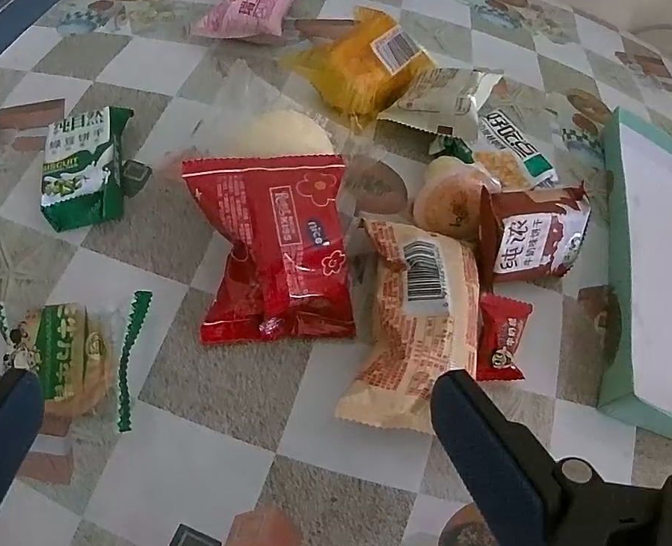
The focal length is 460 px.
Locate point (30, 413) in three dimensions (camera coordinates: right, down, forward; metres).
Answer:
(-0.067, 0.034, 0.083)

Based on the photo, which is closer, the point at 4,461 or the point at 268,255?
the point at 4,461

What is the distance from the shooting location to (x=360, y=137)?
0.917 ft

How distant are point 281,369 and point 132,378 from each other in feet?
0.225

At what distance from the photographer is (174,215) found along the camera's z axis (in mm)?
234

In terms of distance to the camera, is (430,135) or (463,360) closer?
(463,360)

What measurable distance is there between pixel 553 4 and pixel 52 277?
0.560 m

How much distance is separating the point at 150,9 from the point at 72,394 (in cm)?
32.8

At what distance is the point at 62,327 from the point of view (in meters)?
0.173

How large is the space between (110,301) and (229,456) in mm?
96

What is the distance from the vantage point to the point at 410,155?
279 millimetres

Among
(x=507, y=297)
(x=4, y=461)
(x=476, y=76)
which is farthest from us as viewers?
(x=476, y=76)

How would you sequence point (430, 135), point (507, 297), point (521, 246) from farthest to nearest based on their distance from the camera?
point (430, 135) > point (507, 297) > point (521, 246)

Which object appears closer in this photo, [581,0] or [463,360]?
[463,360]

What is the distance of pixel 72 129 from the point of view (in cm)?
22.3

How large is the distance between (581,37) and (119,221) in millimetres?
486

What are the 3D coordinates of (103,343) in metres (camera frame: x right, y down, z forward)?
(-0.097, 0.032, 0.176)

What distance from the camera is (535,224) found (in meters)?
0.217

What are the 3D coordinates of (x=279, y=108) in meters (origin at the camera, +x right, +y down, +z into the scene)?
(-0.028, -0.087, 0.231)

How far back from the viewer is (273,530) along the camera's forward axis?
6.75 inches

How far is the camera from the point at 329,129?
27.9 centimetres

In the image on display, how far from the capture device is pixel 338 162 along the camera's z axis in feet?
0.705

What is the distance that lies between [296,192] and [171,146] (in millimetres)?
108
